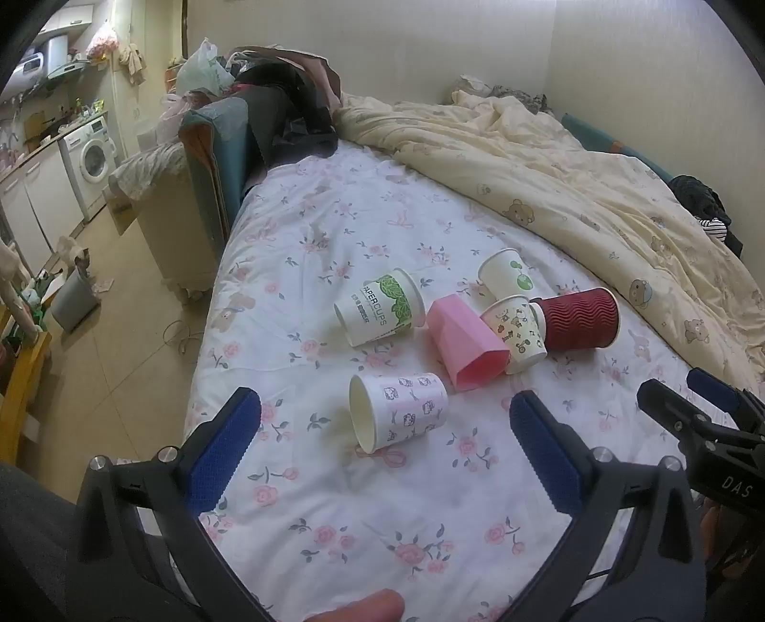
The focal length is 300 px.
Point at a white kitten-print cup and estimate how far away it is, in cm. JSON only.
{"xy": [399, 419], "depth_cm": 21.6}
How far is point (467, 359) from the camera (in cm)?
26.8
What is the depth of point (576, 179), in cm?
68.5
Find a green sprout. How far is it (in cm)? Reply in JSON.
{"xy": [507, 275], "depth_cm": 36.5}
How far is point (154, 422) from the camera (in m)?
0.643
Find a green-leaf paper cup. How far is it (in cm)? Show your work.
Location: (380, 314)
Edge pixels: (343, 326), (419, 292)
Size in pixels = √((419 − 343)² + (326 − 292)²) = 83 px
Real size ≈ 8.6 cm
Depth = focal length × real size / size in pixels = 300 × 8.6 / 83 = 31.1 cm
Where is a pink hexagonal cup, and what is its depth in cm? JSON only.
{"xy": [466, 342], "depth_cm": 27.8}
